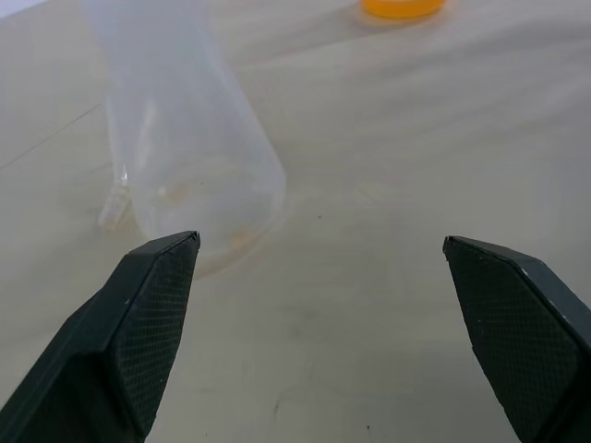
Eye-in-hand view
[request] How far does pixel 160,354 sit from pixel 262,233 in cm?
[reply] Approx. 12.3 cm
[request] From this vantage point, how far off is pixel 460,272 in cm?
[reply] Approx. 9.4 cm
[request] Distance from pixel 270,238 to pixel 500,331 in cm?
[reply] Approx. 12.9 cm
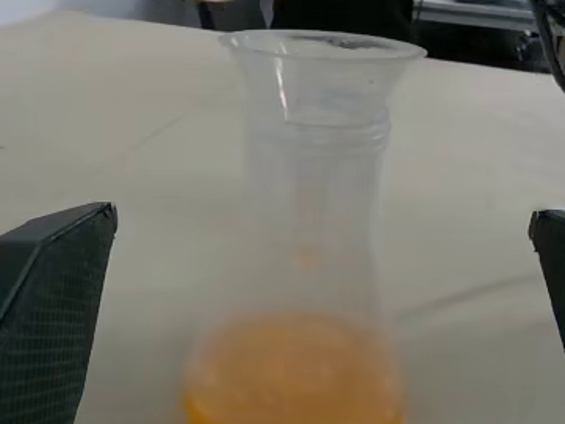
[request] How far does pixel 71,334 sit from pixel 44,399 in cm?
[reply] Approx. 1.0 cm
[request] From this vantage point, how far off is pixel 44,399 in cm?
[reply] Approx. 7.2 cm
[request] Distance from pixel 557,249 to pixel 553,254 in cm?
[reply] Approx. 0.2 cm
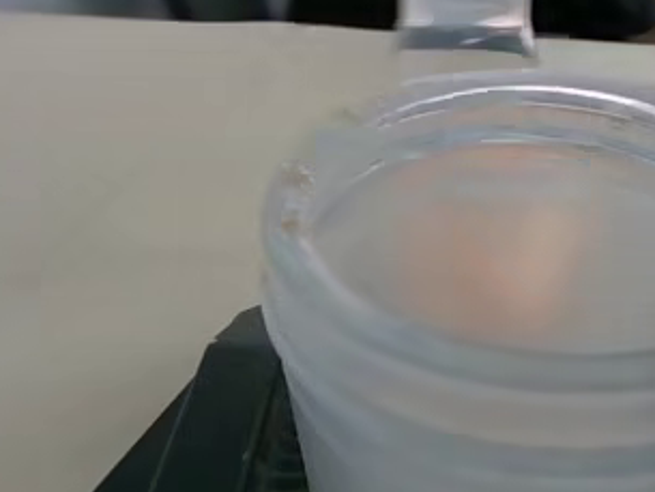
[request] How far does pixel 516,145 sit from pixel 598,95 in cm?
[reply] Approx. 1.0 cm
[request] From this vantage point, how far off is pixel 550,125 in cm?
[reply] Approx. 8.4 cm
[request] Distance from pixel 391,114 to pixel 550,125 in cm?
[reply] Approx. 1.6 cm
